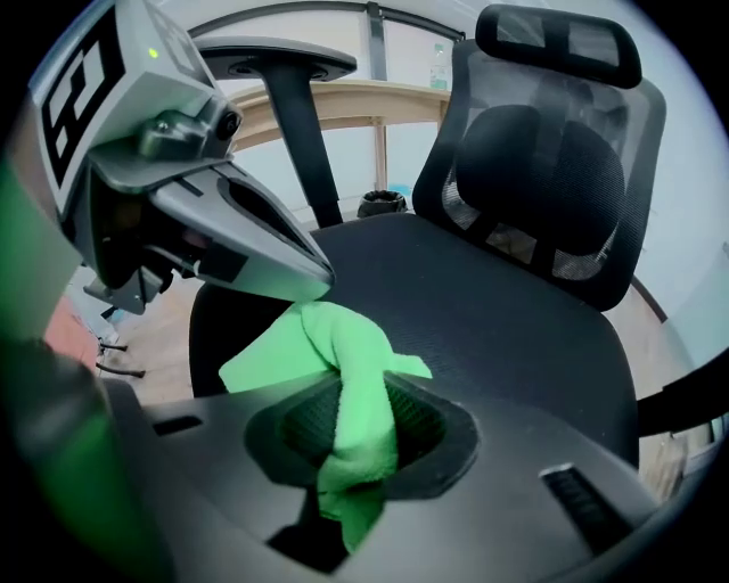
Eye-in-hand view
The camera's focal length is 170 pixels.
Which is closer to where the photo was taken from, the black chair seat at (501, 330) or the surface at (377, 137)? The black chair seat at (501, 330).
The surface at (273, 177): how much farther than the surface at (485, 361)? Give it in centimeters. 99.3cm.
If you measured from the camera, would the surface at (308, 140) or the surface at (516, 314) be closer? The surface at (516, 314).
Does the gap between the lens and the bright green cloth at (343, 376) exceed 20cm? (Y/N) N.
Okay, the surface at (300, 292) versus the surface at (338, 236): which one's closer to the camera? The surface at (300, 292).
